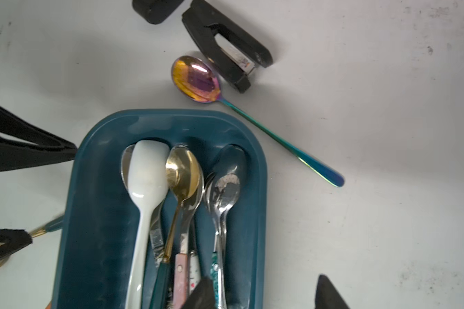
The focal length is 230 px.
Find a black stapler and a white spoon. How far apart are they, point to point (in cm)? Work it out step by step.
Black stapler: at (209, 26), depth ≈ 23.7 cm
White spoon: at (147, 177), depth ≈ 22.4 cm
Gap across the image ≈ 15.5 cm
Depth gap = 23.7 - 22.4 = 1.3 cm
Straight-line distance = √(gap across the image² + depth gap²) = √(15.5² + 1.3²) = 15.6 cm
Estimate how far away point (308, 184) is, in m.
0.230
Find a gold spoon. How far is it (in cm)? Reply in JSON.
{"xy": [47, 229], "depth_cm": 25.5}
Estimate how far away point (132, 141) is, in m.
0.228
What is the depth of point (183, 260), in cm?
22.2
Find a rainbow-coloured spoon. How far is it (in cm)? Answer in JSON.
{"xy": [193, 76], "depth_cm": 23.7}
